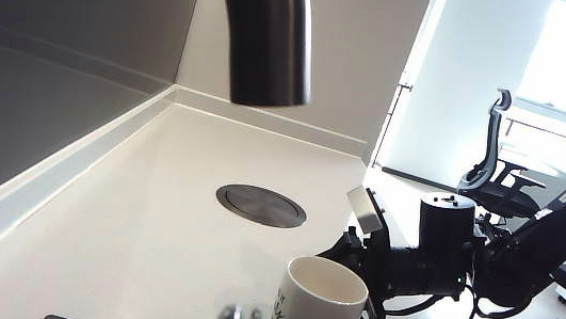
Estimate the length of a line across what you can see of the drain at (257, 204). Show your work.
Physical span ≈ 16.6 cm
Edge pixels: (217, 191), (305, 220)
Span in pixels = sqrt((305 - 217)^2 + (220 - 191)^2) = 93 px
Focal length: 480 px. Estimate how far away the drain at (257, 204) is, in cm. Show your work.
Depth = focal length * physical span / span in pixels = 480 * 16.6 / 93 = 85.7 cm
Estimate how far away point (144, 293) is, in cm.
52.7
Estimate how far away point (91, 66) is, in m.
0.717
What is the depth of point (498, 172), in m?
3.610
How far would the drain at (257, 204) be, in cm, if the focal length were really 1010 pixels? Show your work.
Depth = focal length * physical span / span in pixels = 1010 * 16.6 / 93 = 180.3 cm
